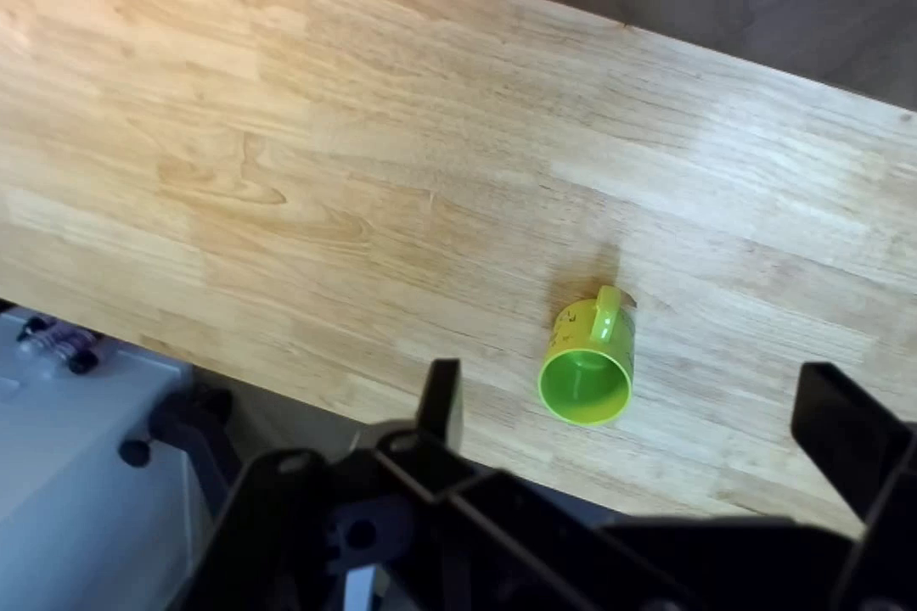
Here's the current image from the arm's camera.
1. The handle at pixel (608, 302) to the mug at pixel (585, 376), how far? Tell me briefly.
About 10.7 centimeters, straight-line.
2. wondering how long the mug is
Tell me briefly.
That's around 12.0 centimeters.
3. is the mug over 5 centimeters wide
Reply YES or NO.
YES
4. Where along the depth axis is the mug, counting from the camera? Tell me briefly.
Close to 63.2 centimeters.
